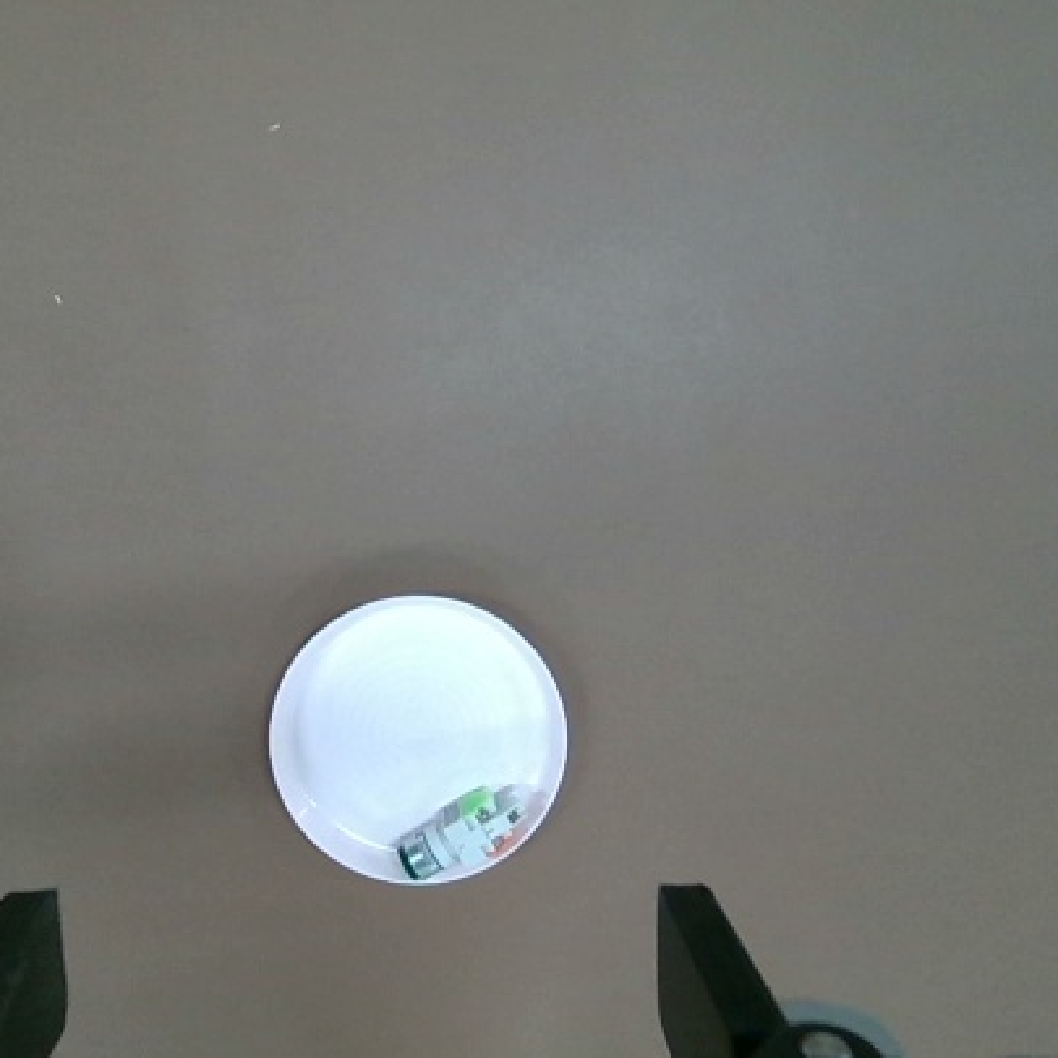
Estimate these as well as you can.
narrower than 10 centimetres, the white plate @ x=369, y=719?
No.

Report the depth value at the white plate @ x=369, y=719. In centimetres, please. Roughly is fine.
Roughly 64 centimetres.

